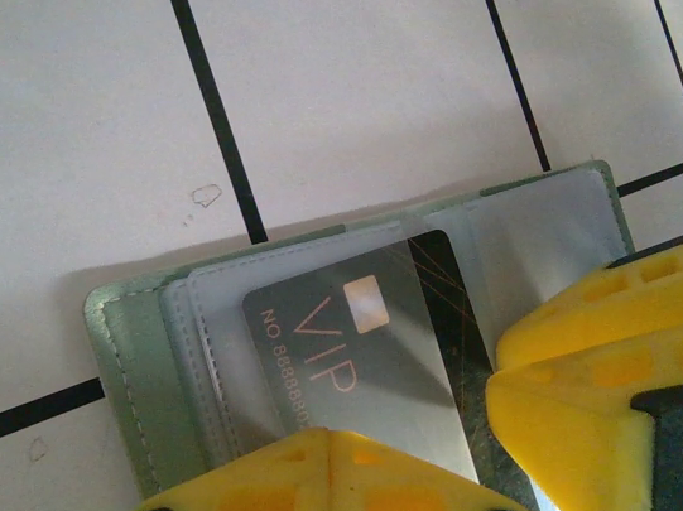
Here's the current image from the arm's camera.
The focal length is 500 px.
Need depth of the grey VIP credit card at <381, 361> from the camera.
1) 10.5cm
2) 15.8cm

1) 10.5cm

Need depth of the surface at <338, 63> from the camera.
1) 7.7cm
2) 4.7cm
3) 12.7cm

3) 12.7cm

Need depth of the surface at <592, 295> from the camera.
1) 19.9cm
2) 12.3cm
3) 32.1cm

2) 12.3cm

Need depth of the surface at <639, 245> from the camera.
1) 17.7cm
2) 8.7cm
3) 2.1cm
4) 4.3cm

1) 17.7cm

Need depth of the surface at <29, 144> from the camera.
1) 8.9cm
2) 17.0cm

1) 8.9cm

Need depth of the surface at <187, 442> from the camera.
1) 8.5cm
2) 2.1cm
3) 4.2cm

1) 8.5cm

